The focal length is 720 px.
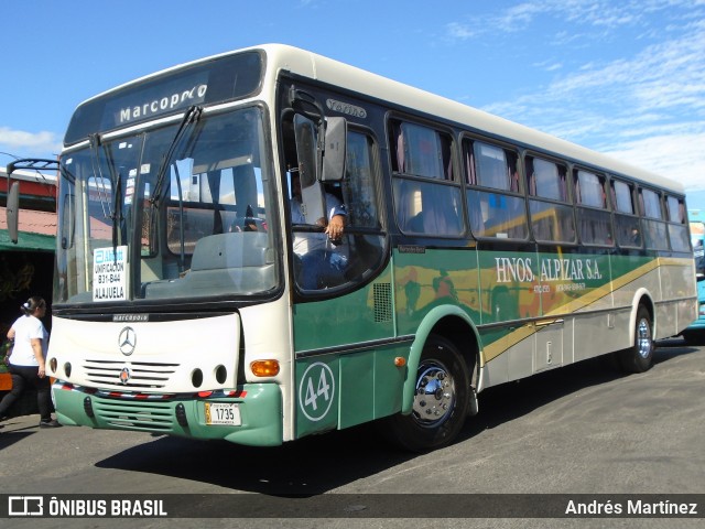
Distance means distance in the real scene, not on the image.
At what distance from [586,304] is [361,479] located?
15.4 feet

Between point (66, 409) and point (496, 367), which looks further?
point (496, 367)

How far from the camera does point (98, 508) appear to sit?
5031mm

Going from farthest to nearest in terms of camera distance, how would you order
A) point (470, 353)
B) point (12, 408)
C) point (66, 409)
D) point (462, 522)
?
point (12, 408) > point (470, 353) > point (66, 409) > point (462, 522)

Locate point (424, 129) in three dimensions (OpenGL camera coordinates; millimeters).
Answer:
(655, 1225, -6555)

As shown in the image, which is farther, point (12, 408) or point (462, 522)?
point (12, 408)

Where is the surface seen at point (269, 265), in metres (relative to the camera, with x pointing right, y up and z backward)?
(-0.55, 0.00, -4.80)

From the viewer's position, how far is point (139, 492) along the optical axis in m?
5.35

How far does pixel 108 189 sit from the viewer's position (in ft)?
18.4

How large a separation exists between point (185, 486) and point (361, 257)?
219 cm

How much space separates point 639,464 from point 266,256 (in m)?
3.36

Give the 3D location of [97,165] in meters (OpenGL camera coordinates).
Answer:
(-2.03, 0.79, -5.76)

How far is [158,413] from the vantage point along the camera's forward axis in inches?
198

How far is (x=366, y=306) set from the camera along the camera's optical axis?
550 cm

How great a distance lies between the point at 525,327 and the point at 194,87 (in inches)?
169

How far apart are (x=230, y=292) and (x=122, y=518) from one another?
165cm

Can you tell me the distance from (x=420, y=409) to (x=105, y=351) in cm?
263

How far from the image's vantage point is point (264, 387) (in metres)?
4.70

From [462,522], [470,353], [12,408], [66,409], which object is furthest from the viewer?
[12,408]

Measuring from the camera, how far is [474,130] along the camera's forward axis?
286 inches

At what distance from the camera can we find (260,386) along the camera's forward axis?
4711 mm

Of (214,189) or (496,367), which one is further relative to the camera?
(496,367)

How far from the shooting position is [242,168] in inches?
198
